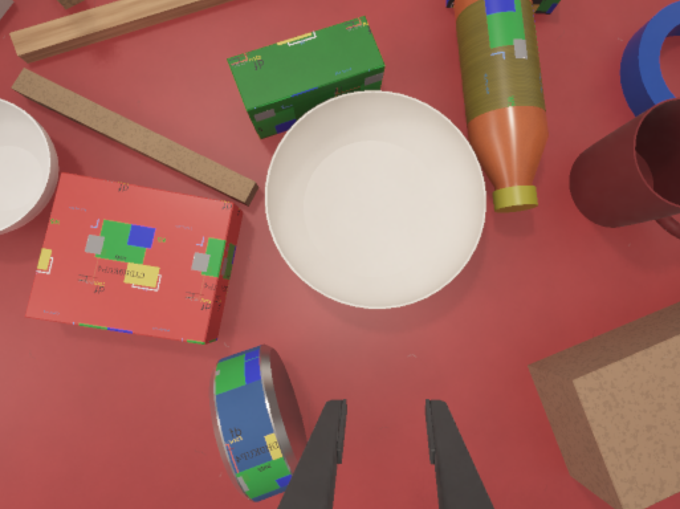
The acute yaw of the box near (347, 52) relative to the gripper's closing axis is 22°.
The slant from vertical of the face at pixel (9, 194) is 90°.
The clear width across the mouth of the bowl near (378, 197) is 142 millimeters.
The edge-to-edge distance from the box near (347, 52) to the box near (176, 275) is 55 millimeters.
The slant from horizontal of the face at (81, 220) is 0°.
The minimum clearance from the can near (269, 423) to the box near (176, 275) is 15 millimeters.
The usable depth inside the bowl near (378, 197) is 36 millimeters.
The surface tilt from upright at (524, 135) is 65°.
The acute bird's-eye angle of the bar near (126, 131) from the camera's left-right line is 26°.
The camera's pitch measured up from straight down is 6°.
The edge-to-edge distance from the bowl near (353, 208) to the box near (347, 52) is 5 millimeters.
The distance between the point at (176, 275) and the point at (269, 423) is 115 millimeters.
